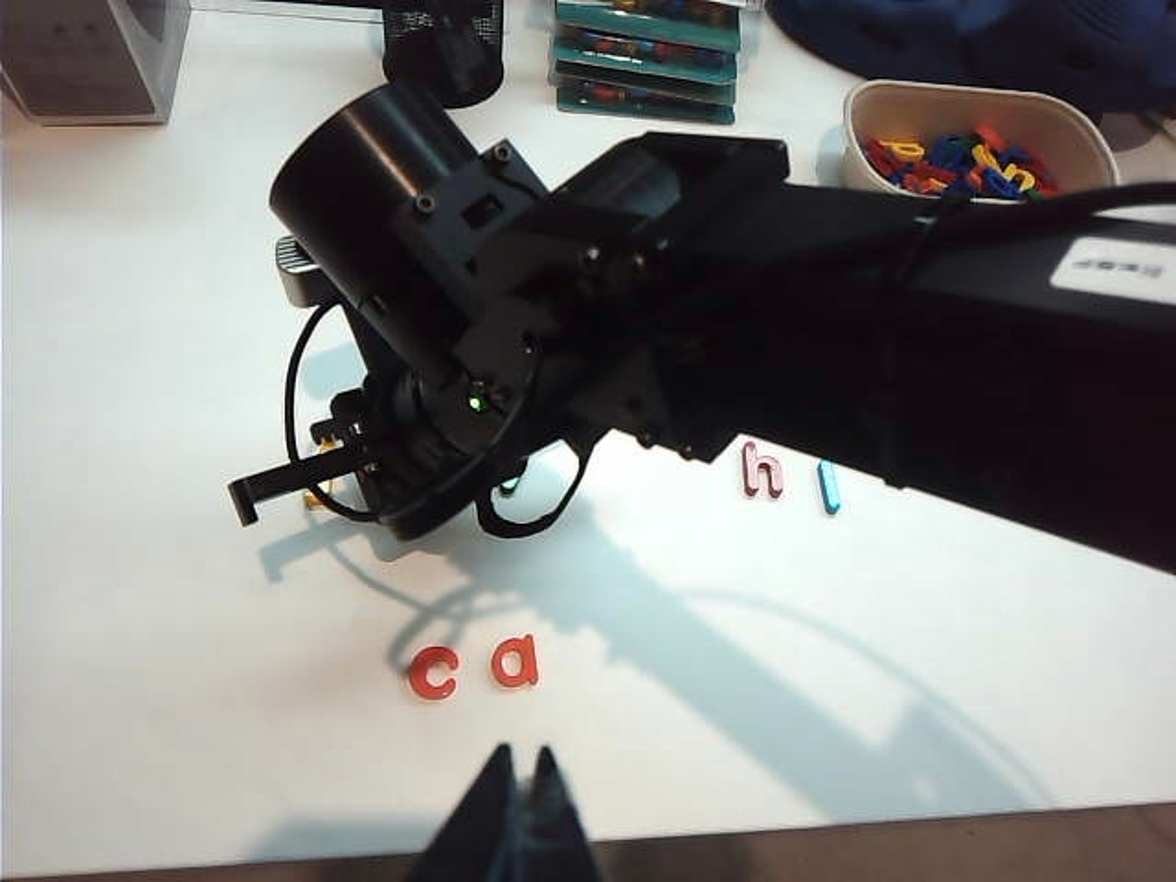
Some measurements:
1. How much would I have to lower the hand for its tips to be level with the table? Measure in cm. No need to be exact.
30cm
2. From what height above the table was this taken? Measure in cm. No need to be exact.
40cm
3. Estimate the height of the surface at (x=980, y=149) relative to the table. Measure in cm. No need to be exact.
3cm
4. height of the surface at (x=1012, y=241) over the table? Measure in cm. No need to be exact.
30cm
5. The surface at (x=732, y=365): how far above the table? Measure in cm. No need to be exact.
26cm
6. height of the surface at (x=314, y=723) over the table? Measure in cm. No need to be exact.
0cm
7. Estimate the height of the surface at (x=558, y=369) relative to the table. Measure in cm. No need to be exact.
24cm
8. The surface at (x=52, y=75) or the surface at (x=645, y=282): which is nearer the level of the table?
The surface at (x=52, y=75)
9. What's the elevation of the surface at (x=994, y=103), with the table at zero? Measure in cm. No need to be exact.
4cm
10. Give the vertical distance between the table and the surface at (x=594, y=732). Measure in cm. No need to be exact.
0cm
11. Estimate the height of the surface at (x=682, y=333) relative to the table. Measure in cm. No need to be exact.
26cm
